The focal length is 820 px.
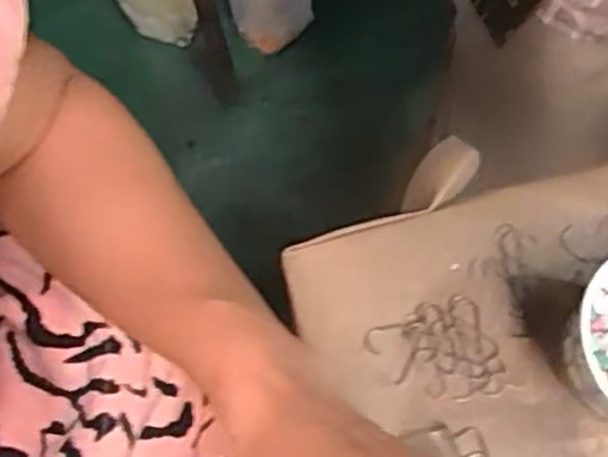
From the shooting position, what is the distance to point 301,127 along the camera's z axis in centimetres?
144.3

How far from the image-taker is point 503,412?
0.449 metres

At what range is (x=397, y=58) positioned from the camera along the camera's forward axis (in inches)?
54.39

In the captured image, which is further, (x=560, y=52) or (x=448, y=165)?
(x=560, y=52)

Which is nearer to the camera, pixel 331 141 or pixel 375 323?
pixel 375 323

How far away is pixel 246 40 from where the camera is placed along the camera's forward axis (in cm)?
140.0

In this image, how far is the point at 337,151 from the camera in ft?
4.698

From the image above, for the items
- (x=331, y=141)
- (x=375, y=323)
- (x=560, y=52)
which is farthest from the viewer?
(x=331, y=141)

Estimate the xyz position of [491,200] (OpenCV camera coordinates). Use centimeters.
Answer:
(11.2, -1.7, 48.4)

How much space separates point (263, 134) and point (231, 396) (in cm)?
118.6

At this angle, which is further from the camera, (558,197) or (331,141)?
(331,141)

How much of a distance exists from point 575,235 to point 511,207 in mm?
40

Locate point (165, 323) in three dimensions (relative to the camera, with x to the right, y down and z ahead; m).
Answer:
(-0.055, 0.038, 0.337)

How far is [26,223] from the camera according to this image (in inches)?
15.07

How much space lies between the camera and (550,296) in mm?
465

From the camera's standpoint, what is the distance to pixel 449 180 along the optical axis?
0.497 m

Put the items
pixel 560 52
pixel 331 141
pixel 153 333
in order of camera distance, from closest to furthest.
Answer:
1. pixel 153 333
2. pixel 560 52
3. pixel 331 141

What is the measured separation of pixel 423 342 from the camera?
463 mm

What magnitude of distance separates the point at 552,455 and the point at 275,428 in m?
0.220

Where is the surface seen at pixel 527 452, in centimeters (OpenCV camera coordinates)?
(12.1, 12.0, 44.1)

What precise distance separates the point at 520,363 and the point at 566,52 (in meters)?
0.347

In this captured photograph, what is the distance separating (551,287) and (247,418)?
0.239m
